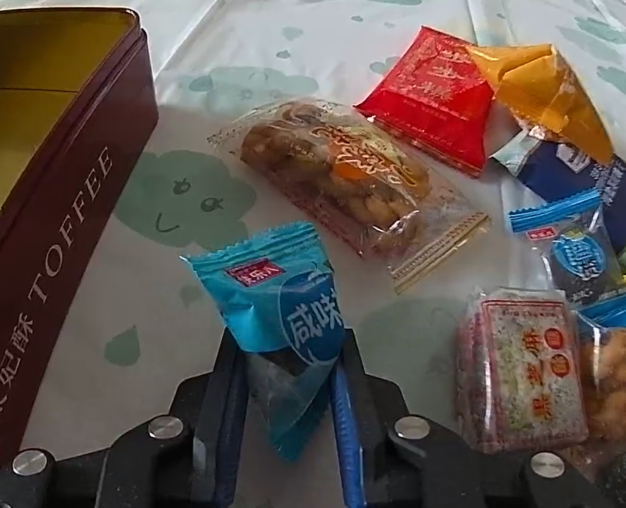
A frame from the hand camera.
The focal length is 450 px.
1. Please report the distance between the lens and the spot at (421, 442).
7.7 cm
2. distance the red packet at (429, 96) and the open maroon toffee tin at (51, 257)
17.0 cm
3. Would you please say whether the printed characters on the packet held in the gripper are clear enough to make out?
Yes, the large white characters on that packet are clear enough to make out.
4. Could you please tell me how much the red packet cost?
I can't tell its price from the photo.
5. What's nearer the camera in this picture, the open maroon toffee tin at (51, 257) or the spot at (216, 119)?
the open maroon toffee tin at (51, 257)
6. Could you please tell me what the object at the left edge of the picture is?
It is an open maroon tin with the word "TOFFEE" on its side.
